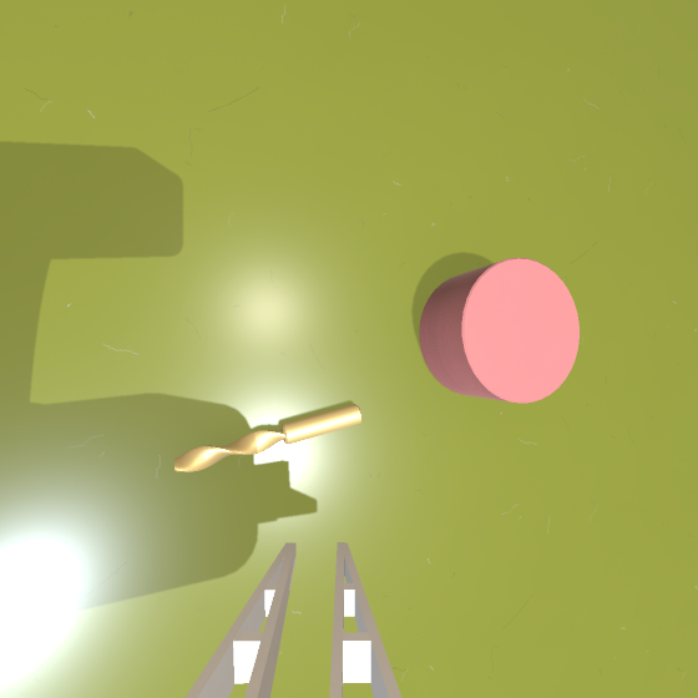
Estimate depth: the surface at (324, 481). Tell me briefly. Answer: Around 6.0 inches.
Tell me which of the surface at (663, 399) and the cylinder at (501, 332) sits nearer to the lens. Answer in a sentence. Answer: The cylinder at (501, 332) is nearer the lens.
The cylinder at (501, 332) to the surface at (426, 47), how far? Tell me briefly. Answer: About 5.0 inches apart.
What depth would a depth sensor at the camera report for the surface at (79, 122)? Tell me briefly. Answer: Roughly 5.1 inches.
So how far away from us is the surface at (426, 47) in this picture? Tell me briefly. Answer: Around 6.7 inches.
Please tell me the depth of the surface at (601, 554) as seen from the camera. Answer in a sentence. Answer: The depth is 7.7 inches.
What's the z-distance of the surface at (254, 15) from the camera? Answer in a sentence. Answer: It's roughly 5.8 inches from the lens.
